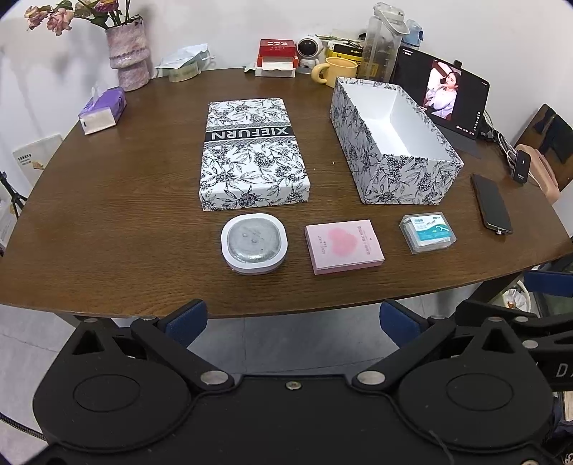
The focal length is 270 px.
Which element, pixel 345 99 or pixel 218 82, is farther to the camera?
pixel 218 82

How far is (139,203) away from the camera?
0.376m

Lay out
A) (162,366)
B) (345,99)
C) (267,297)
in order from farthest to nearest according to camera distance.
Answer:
(345,99)
(267,297)
(162,366)

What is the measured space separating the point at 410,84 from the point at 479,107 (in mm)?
217

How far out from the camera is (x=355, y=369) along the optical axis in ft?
3.023

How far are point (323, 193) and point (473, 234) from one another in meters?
0.280

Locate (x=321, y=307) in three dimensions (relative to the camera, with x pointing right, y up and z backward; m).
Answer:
(0.032, -0.085, -0.310)

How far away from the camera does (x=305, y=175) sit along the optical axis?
0.380m

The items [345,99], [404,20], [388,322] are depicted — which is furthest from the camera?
[404,20]

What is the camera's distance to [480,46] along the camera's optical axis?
641 mm

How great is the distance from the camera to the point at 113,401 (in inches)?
1.70

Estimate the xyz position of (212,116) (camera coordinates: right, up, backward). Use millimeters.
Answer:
(-155, 230, -462)

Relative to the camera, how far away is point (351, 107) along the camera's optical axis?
0.411 meters

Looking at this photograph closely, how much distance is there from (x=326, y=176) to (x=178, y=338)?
380mm

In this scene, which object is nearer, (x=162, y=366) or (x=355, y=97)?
(x=162, y=366)

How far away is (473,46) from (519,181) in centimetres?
59.3

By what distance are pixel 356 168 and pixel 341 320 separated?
768 mm

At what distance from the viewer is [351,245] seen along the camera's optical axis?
341 mm

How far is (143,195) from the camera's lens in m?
0.387

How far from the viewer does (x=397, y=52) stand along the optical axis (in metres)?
0.559

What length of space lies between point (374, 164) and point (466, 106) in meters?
0.497

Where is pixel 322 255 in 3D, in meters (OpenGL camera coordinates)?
(0.036, -0.025, -0.329)

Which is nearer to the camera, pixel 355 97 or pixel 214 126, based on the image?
pixel 214 126
